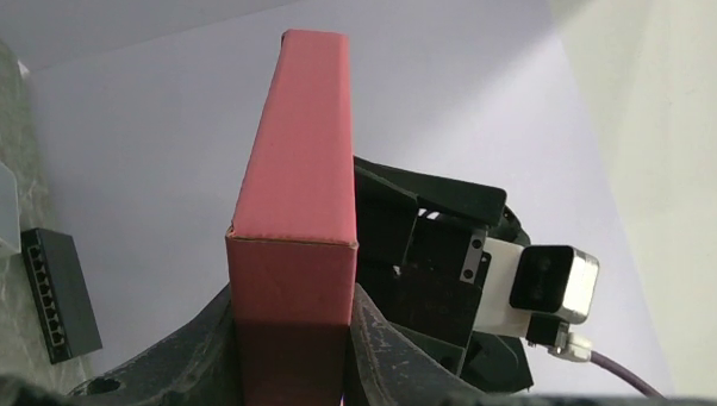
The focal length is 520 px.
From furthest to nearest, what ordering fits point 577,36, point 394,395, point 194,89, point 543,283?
point 577,36
point 194,89
point 543,283
point 394,395

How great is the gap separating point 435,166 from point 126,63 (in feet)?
1.745

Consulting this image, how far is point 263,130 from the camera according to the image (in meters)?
0.130

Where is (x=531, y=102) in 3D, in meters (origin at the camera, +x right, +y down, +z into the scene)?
(0.296, -0.171, 0.919)

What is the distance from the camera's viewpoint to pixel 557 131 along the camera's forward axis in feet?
3.017

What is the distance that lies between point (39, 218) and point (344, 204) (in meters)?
0.683

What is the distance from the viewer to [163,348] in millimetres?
90

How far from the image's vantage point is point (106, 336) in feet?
2.361

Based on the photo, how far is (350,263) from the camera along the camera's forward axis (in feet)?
0.331

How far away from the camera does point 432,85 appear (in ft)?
2.932

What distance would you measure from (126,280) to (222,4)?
45.9 centimetres

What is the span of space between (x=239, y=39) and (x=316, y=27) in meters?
0.130

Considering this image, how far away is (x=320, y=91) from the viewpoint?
0.497 ft

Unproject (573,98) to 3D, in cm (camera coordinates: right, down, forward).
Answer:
(37.3, -18.2, 93.5)

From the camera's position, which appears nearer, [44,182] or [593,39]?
[44,182]

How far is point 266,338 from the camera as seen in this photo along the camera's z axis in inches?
4.35

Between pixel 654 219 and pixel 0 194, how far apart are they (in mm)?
1042

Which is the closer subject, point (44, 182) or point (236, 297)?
point (236, 297)

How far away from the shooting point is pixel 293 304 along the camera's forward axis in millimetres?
105

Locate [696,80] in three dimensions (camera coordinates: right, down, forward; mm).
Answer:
(642, -233, 1036)

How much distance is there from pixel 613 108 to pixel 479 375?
0.801 m

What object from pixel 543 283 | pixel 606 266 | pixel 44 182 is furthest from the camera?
pixel 606 266

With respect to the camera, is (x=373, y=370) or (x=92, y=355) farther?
(x=92, y=355)
